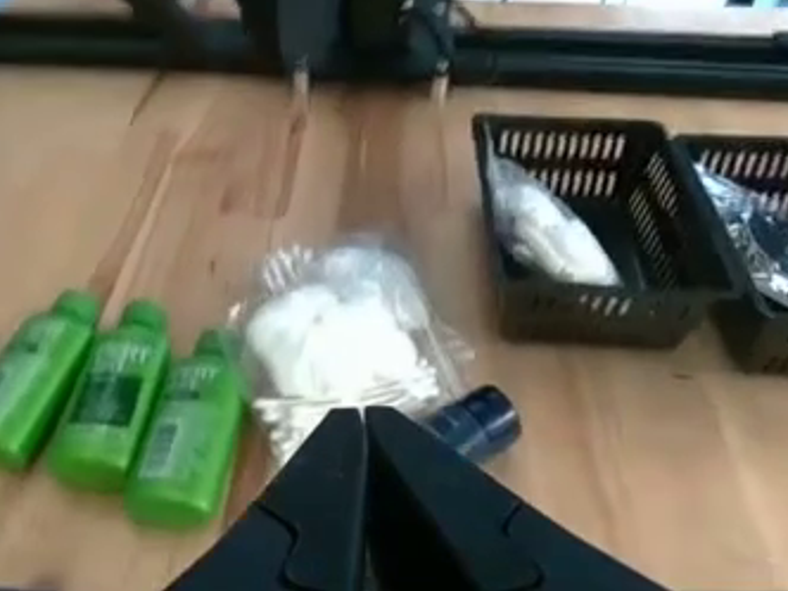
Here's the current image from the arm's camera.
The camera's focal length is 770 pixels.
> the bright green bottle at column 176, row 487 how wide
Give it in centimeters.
3.8 centimeters.
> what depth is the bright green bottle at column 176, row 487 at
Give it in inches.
12.0 inches.
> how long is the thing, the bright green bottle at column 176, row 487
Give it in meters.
0.085 meters.
